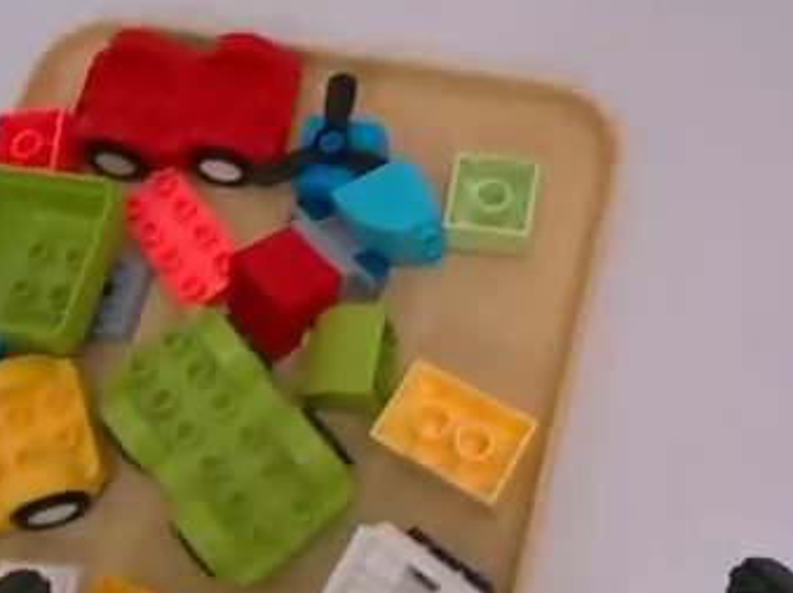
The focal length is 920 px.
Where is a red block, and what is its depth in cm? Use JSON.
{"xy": [285, 282], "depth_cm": 33.9}
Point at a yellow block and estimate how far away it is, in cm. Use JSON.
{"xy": [437, 423], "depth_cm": 31.4}
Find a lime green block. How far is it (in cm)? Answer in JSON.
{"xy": [493, 188], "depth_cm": 35.0}
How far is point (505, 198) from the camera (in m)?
0.350
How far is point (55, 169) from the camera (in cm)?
37.6
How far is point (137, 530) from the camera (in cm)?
33.9
